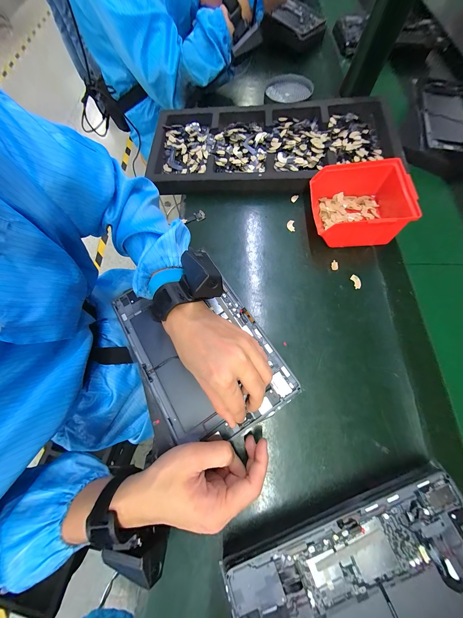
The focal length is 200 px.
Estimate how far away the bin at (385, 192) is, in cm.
32.7
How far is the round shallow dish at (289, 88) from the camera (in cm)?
49.4
